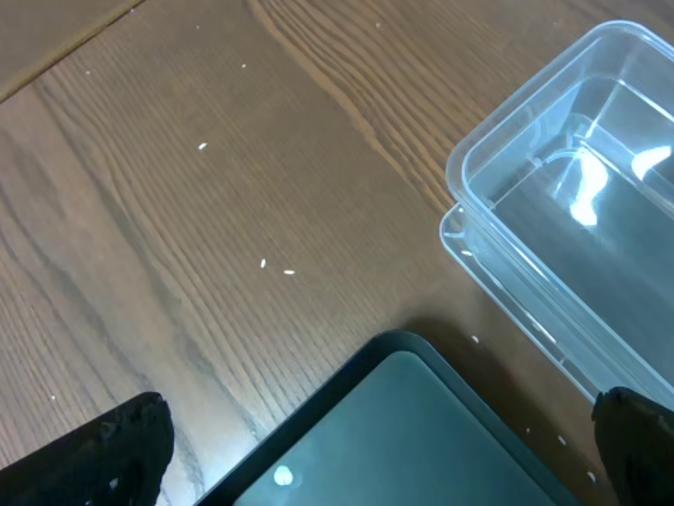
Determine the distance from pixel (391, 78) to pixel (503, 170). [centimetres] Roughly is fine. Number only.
13
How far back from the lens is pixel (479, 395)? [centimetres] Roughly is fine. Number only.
29
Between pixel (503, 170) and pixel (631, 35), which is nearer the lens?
pixel (631, 35)
